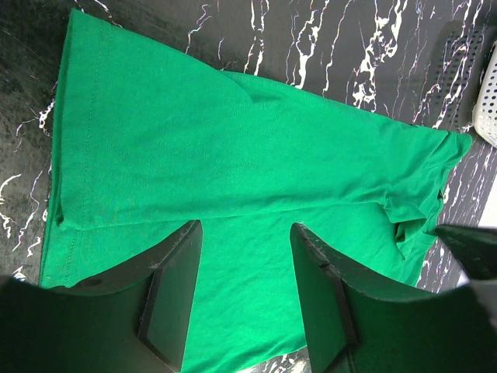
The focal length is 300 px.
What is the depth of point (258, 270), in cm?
31.9
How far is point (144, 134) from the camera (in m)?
0.214
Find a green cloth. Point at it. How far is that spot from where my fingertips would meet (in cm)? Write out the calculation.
Where the fingertips would meet: pixel (245, 228), depth ~ 14.9 cm
Green cloth: pixel (168, 140), depth ~ 22.5 cm
Ahead = object depth - fingertip depth = 22.5 - 14.9 = 7.6 cm
Right of the fingertips ~ -5.9 cm
Down from the fingertips ~ -5.6 cm
Total distance = sqrt(ahead**2 + right**2 + down**2) = sqrt(7.6**2 + (-5.9)**2 + (-5.6)**2) = 11.1 cm
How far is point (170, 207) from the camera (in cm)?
23.9
